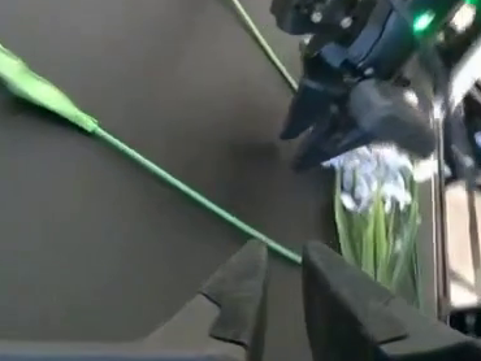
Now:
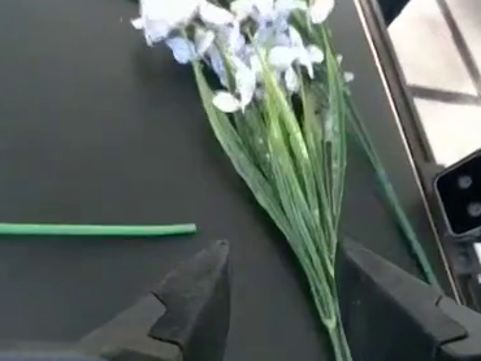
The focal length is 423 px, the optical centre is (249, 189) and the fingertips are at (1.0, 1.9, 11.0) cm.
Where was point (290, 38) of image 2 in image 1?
[397, 180]
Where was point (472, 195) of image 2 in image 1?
[472, 330]
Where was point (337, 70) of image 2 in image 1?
[416, 212]
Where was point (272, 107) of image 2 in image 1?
[373, 217]
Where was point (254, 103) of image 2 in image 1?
[364, 212]
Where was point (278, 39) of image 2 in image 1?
[389, 178]
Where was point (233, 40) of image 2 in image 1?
[364, 167]
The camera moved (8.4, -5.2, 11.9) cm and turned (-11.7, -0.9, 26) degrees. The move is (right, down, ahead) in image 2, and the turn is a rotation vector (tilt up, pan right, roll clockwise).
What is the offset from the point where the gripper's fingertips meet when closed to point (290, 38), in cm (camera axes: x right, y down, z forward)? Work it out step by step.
In image 1: (397, 180)
Lens distortion: small
With the camera's turn undone = (397, 180) rotated by (11.7, 0.9, -26) degrees = (371, 25)
Disparity in x = 371 - 290 = 81 px
Pixels from centre = 371 - 249 = 122 px
Depth = (focal length * move right - pixels from centre * move ahead) / disparity = (423 * 8.4 - 122 * 11.9) / 81 = (3553.2 - 1451.8) / 81 = 2101.4 / 81 = 25.9 cm
Right of the camera = (x - centre x) * depth / focal length = (290 - 249) * 25.9 / 423 = 2.5 cm
Down from the camera = (y - centre y) * depth / focal length = (38 - 189) * 25.9 / 423 = -9.2 cm
Offset = (right, down, depth) - fingertips = (2.5, -9.2, 25.9) - (1.0, 1.9, 11.0) = (1.5, -11.1, 14.9) cm
If I closed now, would that point be between the fingertips? no
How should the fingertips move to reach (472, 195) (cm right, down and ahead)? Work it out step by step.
In image 1: (472, 330)
Lens distortion: small
With the camera's turn undone = (472, 330) rotated by (11.7, 0.9, -26) degrees = (495, 133)
Disparity in y = 133 - 195 = -62 px
Pixels from centre = 133 - 189 = -56 px
Depth = (focal length * move down - pixels from centre * move ahead) / disparity = (423 * (-5.2) - (-56) * 11.9) / (-62) = (-2199.6 - (-666.4)) / (-62) = -1533.2 / (-62) = 24.7 cm
Right of the camera = (x - centre x) * depth / focal length = (472 - 249) * 24.7 / 423 = 13.0 cm
Down from the camera = (y - centre y) * depth / focal length = (195 - 189) * 24.7 / 423 = 0.4 cm
Offset = (right, down, depth) - fingertips = (13.0, 0.4, 24.7) - (1.0, 1.9, 11.0) = (12.0, -1.5, 13.7) cm
If I closed now, would that point be between the fingertips? no
